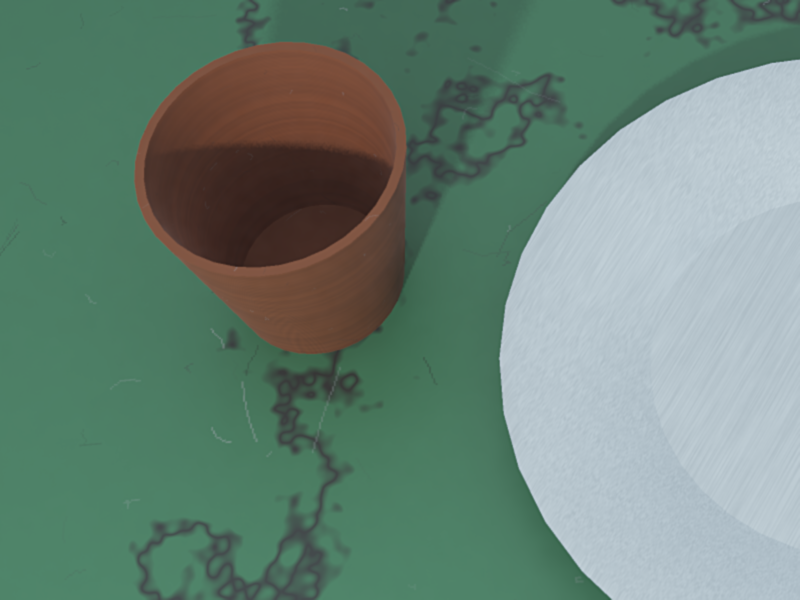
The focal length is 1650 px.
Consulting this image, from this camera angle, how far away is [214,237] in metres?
0.549

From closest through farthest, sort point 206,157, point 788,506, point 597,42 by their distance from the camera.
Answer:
point 788,506
point 206,157
point 597,42

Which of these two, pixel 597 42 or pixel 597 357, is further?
pixel 597 42

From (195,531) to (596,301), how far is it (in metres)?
0.149

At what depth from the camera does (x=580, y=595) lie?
0.499 meters

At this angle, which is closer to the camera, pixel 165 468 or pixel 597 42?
pixel 165 468

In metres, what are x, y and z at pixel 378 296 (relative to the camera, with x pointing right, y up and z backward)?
(-0.007, 0.001, -0.532)

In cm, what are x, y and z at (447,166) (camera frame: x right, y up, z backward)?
(1.7, 4.7, -58.0)

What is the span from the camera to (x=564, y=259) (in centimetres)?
53.7

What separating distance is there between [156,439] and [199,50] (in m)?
0.159

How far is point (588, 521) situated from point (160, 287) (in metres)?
0.177

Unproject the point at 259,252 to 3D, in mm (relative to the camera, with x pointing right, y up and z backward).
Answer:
(-49, 16, -570)

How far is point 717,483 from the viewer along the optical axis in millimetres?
505

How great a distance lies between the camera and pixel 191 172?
533 mm

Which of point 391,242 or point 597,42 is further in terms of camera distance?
point 597,42

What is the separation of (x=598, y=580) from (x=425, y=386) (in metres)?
0.094

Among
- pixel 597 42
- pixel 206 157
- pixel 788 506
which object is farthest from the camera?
pixel 597 42

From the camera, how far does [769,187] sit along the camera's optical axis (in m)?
0.548

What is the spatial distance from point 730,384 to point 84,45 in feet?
0.922

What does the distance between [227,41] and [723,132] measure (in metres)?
0.192

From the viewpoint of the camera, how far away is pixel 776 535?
19.44 inches

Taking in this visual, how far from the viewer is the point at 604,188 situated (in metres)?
0.547

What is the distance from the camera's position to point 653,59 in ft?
1.927
